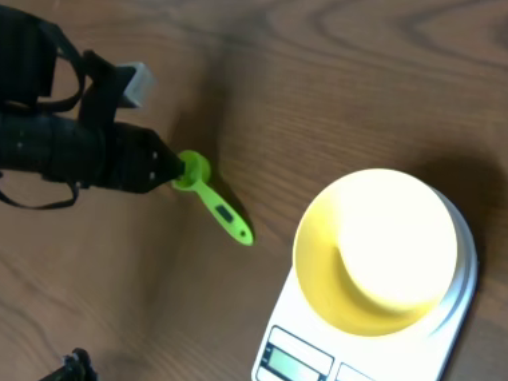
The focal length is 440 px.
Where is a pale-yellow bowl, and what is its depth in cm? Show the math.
Location: (376, 242)
Edge pixels: (296, 268), (455, 236)
Size in the image = √((455 - 296)² + (268 - 236)²) = 162 px
Real size ≈ 11.7 cm
Depth = focal length · real size / size in the image = 440 · 11.7 / 162 = 31.8 cm
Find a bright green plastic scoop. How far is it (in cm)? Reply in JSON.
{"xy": [194, 178], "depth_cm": 48.3}
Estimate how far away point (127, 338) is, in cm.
50.8
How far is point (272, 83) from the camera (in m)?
0.49
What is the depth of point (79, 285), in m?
0.57
